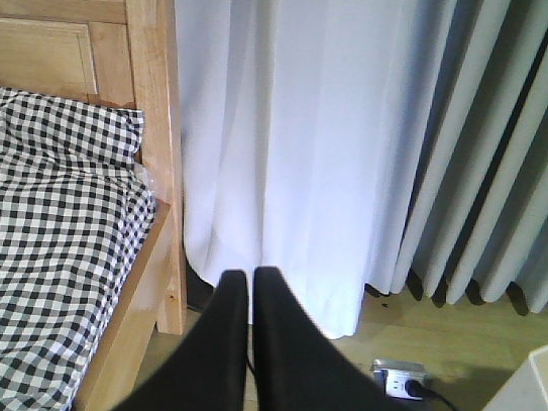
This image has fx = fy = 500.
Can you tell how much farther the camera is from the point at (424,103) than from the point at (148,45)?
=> about 223 millimetres
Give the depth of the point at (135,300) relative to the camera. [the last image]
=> about 798 millimetres
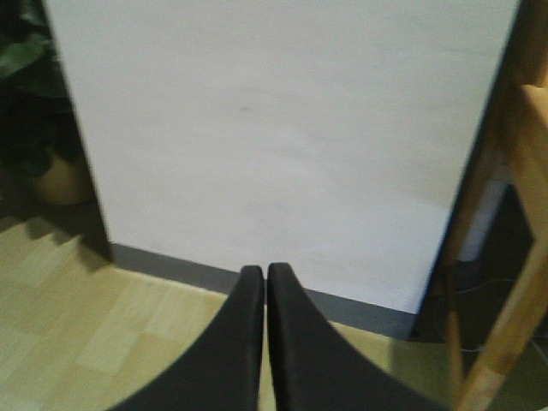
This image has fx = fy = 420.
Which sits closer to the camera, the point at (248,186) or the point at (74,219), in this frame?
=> the point at (248,186)
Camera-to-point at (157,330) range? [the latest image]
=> about 1200 millimetres
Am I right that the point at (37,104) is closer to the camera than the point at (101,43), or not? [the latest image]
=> no
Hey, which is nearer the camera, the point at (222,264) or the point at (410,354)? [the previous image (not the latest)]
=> the point at (222,264)
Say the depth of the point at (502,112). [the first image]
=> about 1026 millimetres
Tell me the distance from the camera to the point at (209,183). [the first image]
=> about 1034 millimetres
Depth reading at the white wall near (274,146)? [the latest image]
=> about 950 millimetres
